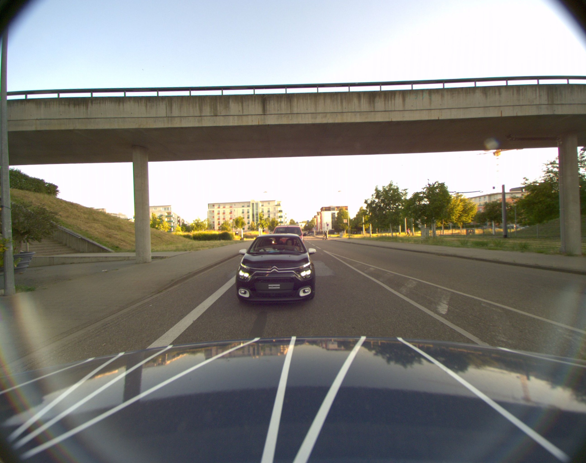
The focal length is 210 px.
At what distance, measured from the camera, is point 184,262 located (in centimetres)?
1047

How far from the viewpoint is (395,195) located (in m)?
25.4

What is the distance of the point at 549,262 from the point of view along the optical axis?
350 inches

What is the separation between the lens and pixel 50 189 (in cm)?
2010

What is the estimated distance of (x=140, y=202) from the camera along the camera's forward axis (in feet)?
31.6

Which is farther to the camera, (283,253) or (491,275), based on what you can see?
(491,275)

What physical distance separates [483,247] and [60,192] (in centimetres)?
3767

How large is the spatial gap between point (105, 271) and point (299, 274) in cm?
931

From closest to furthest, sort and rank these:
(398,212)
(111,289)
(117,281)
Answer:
(111,289)
(117,281)
(398,212)

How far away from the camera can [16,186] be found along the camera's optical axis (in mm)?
17441

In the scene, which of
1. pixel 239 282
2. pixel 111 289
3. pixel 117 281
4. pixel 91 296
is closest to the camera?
pixel 239 282

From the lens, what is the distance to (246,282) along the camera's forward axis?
4.03m

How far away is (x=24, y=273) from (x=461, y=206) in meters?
58.9

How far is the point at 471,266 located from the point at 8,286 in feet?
49.8

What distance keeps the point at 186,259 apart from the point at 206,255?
1851 millimetres

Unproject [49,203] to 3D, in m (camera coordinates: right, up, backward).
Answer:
(-21.30, 2.64, -17.91)

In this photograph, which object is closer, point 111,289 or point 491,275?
point 111,289

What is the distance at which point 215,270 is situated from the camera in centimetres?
885

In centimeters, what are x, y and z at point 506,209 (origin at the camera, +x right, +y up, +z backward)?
(2932, 338, -2842)

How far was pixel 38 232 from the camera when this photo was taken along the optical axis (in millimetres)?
8683

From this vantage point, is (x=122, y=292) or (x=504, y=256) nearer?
(x=122, y=292)

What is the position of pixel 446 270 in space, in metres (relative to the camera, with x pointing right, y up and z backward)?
(6.04, -1.47, -8.17)

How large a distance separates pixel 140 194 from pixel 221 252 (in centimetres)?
669
